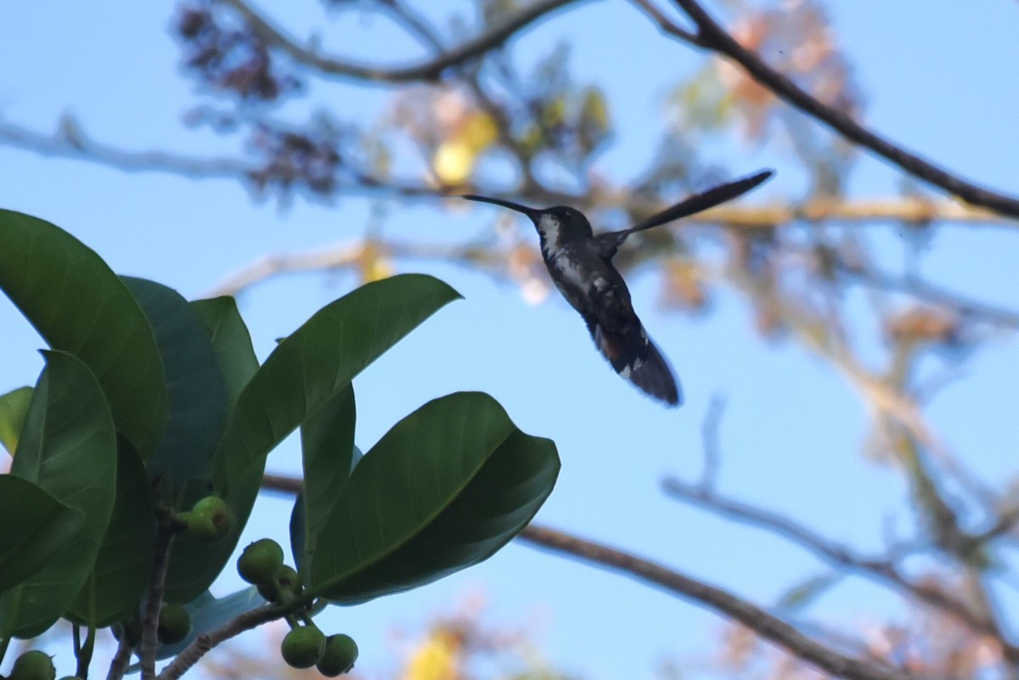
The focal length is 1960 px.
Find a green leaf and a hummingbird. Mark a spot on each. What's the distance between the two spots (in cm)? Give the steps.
Green leaf: pixel (299, 399), depth ≈ 50.5 cm
Hummingbird: pixel (606, 283), depth ≈ 67.9 cm
Offset across the image ≈ 9.5 cm
Depth offset = 67.9 - 50.5 = 17.4 cm
Distance = sqrt(offset across the image^2 + depth offset^2) = sqrt(9.5^2 + 17.4^2) = 19.8 cm
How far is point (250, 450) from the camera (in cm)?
50.5
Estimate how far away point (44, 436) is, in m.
0.486
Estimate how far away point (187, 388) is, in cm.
51.7
